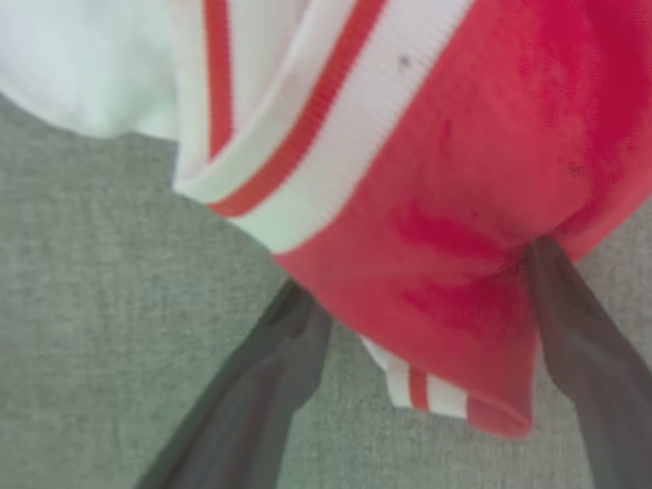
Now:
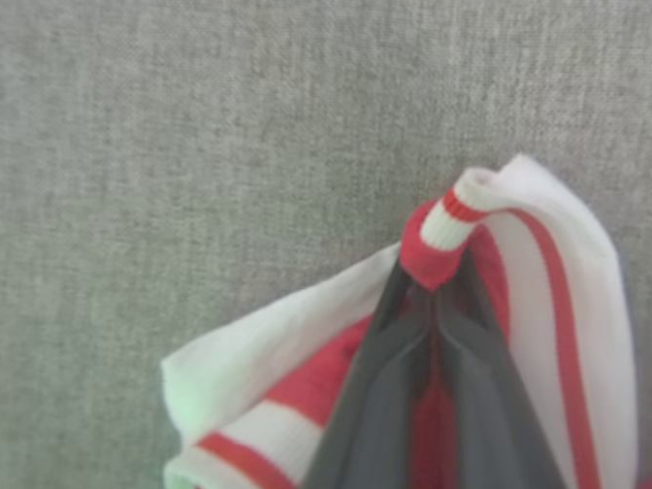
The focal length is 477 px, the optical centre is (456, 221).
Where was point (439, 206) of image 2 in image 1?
moved
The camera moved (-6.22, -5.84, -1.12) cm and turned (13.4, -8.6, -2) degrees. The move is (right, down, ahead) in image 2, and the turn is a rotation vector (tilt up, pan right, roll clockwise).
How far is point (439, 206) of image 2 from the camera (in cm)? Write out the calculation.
Same point in image 1: it moved, so can't triangulate
Estimated depth ≈ 8.4 cm
